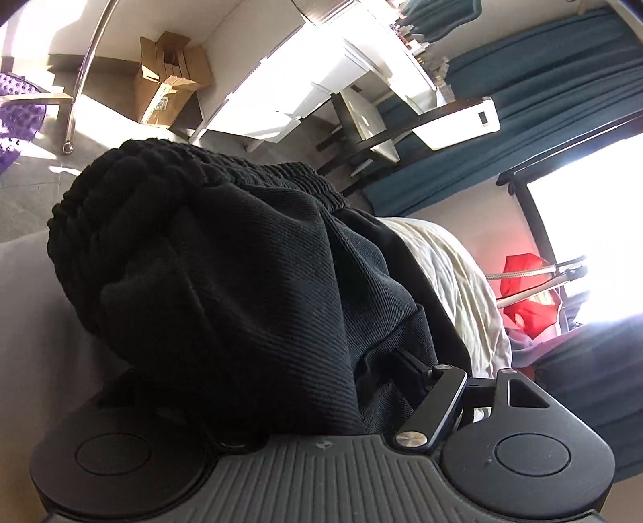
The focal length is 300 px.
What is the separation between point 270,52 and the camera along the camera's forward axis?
0.651 metres

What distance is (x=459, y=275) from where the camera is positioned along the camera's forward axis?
18.95 inches

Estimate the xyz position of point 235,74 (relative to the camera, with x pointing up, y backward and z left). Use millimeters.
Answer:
(641, -741, 275)

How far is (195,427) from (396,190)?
1.804m

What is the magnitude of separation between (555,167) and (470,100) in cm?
99.6

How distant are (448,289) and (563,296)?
1625 mm

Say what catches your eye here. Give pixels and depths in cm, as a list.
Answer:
- bed (454,274): 47.4 cm
- open cardboard box (171,77): 66.1 cm

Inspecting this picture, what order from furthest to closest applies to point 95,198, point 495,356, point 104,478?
point 495,356 → point 95,198 → point 104,478

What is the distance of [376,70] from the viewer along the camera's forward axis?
0.859m

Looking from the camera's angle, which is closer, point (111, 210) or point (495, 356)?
point (111, 210)

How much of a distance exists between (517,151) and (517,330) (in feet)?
3.167

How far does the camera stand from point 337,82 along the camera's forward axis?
0.871m

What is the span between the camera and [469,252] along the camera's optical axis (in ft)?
5.321

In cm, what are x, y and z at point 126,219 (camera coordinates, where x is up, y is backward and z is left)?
(1.7, -6.8, 5.4)

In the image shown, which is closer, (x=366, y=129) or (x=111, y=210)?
(x=111, y=210)

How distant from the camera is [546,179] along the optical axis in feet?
4.506

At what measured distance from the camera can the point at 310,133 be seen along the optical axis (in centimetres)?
161.9

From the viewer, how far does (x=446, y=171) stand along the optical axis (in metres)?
1.530
